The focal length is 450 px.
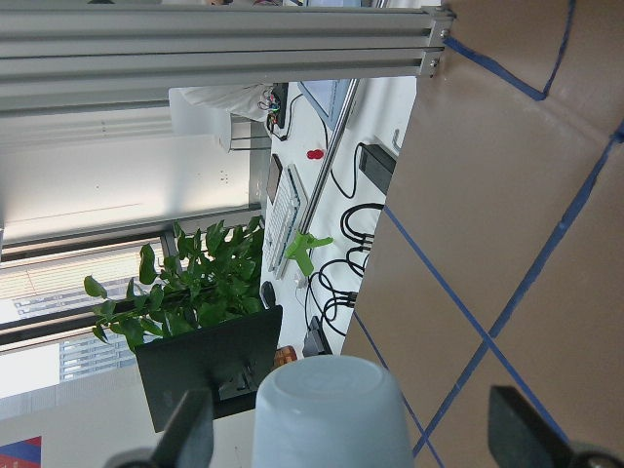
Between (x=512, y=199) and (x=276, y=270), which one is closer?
(x=512, y=199)

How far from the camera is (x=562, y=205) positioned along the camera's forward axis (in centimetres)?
38.3

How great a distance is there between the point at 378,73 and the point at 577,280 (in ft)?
0.88

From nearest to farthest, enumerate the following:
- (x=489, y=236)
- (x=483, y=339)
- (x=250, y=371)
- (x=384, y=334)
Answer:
(x=489, y=236) < (x=483, y=339) < (x=384, y=334) < (x=250, y=371)

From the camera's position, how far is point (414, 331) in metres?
0.63

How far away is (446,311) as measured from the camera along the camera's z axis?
1.831ft

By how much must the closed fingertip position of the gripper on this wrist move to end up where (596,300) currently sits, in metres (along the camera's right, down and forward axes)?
(0.218, -0.003, 0.208)

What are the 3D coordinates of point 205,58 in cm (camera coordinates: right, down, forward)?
(-9.2, -14.8, 38.4)

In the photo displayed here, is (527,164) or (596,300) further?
(527,164)

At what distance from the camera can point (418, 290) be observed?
60.8 centimetres

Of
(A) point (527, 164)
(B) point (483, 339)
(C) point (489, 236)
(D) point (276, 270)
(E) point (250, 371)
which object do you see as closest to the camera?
(A) point (527, 164)

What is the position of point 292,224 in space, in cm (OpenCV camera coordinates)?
(-5.9, -2.5, 120.8)

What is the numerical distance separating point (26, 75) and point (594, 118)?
0.43m

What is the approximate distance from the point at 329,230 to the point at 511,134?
636 millimetres

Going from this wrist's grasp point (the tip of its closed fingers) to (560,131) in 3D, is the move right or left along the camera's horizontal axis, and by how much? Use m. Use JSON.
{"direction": "right", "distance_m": 0.191}

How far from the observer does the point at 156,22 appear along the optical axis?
0.35 meters

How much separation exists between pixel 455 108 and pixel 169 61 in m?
0.29

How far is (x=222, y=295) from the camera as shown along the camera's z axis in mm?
3015

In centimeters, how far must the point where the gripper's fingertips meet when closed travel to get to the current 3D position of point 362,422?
1.1

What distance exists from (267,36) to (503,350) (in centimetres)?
38.9

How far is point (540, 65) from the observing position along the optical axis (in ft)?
1.24

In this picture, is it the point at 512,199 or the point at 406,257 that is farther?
the point at 406,257

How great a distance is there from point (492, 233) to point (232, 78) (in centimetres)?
29.6

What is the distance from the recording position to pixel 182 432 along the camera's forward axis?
0.12 m

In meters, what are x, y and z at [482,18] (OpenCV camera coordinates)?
(0.158, -0.203, 0.425)

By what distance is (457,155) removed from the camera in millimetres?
491

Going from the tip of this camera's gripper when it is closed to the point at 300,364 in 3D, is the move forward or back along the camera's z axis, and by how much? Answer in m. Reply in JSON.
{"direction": "forward", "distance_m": 0.019}
